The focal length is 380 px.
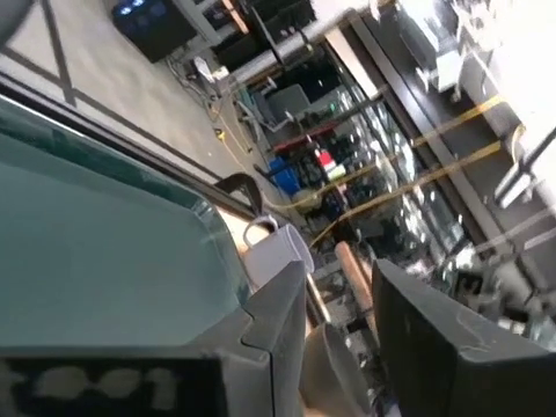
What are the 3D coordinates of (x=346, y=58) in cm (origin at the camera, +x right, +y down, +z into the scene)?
(91.6, -198.4, 491.2)

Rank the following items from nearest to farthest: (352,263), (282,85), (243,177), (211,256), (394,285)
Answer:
(394,285)
(211,256)
(243,177)
(352,263)
(282,85)

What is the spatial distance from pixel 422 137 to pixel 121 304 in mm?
4685

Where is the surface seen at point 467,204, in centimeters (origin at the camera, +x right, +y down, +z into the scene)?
(218.9, -4.7, 416.3)

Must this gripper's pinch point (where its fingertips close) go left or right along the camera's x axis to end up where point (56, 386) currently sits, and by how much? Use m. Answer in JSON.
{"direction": "left", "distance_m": 0.040}

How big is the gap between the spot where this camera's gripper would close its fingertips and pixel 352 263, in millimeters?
2055

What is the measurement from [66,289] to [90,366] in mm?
284

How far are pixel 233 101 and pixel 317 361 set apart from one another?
5152 millimetres

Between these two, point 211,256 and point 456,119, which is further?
point 456,119

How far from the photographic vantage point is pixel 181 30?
359.5 centimetres

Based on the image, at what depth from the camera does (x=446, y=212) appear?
4259 mm

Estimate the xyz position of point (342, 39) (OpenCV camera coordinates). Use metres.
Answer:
(0.867, -2.260, 4.982)

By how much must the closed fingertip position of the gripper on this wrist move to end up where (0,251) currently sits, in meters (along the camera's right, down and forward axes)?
(-0.196, 0.008, 0.145)

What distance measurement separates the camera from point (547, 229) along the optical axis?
3.769m

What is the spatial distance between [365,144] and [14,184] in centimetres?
468.5

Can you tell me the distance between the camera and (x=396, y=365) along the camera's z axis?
83 mm

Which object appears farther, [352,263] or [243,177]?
[352,263]

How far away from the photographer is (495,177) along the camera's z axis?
413.0 cm

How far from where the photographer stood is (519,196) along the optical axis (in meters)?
3.950

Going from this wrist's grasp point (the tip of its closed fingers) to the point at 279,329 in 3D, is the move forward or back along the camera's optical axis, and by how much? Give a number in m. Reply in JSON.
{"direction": "back", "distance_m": 0.043}

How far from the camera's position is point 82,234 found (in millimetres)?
325

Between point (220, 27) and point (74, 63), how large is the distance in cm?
207.8

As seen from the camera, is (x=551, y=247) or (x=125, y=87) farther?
(x=551, y=247)

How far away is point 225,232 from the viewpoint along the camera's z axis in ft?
1.808

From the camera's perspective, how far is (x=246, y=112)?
538.4cm

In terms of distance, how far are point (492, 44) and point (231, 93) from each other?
3248 millimetres

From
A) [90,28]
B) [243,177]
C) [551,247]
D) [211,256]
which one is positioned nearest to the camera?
[211,256]
